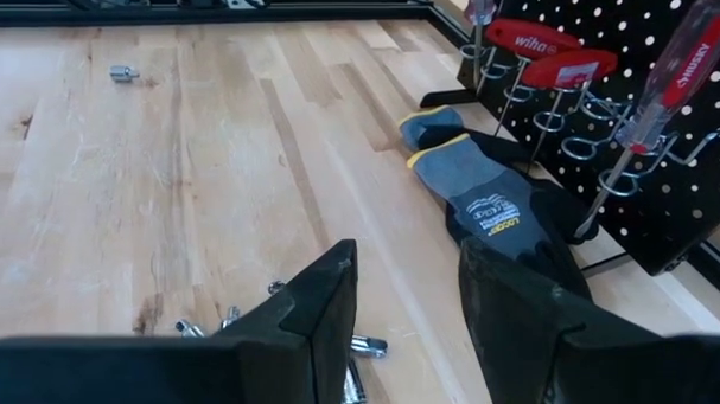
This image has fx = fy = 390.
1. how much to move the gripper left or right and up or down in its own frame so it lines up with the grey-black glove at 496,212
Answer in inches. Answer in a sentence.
The alignment correction needed for the grey-black glove at 496,212 in the tool frame is 3.8 inches right and 3.0 inches down.
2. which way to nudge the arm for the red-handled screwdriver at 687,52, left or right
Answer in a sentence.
In the photo, the red-handled screwdriver at 687,52 is found to the right of the gripper.
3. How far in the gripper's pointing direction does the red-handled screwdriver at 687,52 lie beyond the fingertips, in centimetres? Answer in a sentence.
Counting only the direction the gripper points, the red-handled screwdriver at 687,52 is ahead of the jaw tips by 11.7 centimetres.
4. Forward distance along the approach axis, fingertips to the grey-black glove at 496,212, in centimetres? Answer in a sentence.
For the fingertips to be even with the grey-black glove at 496,212, the arm must advance 20.5 centimetres.
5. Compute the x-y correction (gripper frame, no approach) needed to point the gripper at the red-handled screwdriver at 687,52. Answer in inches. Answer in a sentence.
In gripper coordinates, pointing the fingers straight at the red-handled screwdriver at 687,52 calls for a shift of 6.1 inches right and 2.1 inches up.
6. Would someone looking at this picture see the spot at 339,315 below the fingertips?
Yes.
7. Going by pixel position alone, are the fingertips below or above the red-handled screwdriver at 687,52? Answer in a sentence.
In the picture, the fingertips are below the red-handled screwdriver at 687,52.
